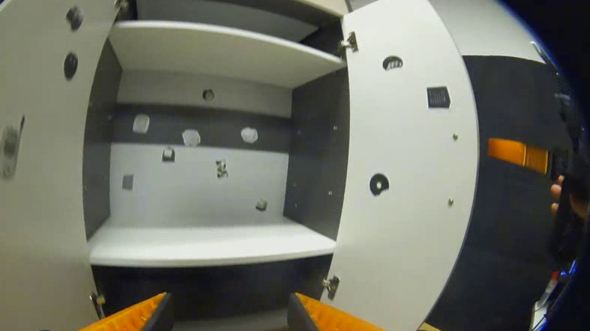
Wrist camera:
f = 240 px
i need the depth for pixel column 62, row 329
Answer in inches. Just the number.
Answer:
3.5
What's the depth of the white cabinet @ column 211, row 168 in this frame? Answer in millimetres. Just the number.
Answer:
565
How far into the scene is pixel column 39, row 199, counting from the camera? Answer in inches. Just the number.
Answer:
4.4
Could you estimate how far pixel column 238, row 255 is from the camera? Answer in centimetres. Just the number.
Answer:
33.1
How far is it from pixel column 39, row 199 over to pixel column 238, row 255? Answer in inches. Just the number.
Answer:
11.2
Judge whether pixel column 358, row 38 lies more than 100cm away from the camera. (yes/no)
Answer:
No
